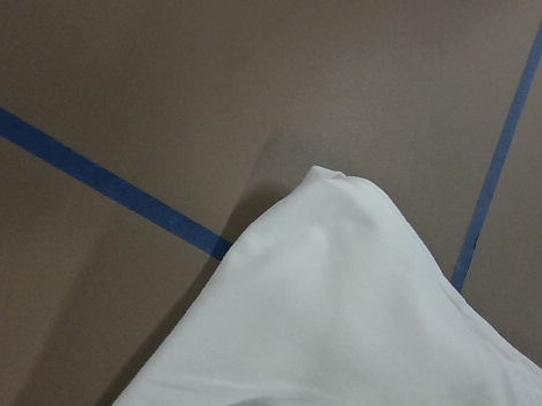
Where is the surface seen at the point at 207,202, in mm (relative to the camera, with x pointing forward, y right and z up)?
(256, -30, 0)

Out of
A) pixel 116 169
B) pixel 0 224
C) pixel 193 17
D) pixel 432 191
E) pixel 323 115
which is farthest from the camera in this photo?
pixel 432 191

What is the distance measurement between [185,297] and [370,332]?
94 mm

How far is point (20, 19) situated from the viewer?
22.8cm

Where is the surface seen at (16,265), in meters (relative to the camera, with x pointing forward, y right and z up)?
(0.220, -0.102, -0.025)

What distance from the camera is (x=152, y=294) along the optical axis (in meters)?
0.242

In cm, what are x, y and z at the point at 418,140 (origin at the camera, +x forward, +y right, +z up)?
(31.3, 8.6, 3.6)

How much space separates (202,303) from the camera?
0.796 ft

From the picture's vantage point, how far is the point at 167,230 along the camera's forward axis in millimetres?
246

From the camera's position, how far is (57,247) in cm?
22.7

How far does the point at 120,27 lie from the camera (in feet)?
0.806

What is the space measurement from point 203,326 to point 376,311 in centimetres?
8.9

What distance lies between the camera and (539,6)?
369 millimetres

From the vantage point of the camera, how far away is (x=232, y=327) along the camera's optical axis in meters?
0.246

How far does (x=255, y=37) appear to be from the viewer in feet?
0.899

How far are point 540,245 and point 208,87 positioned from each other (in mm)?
239

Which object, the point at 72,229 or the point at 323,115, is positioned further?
the point at 323,115

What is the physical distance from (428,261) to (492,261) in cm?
6.6

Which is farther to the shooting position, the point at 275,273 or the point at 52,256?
the point at 275,273

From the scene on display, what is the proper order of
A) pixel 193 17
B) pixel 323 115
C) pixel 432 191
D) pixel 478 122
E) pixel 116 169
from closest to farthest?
1. pixel 116 169
2. pixel 193 17
3. pixel 323 115
4. pixel 432 191
5. pixel 478 122

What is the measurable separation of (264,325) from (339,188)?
7.6 centimetres

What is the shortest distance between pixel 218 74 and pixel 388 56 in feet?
0.348

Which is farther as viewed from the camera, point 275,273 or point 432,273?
point 432,273
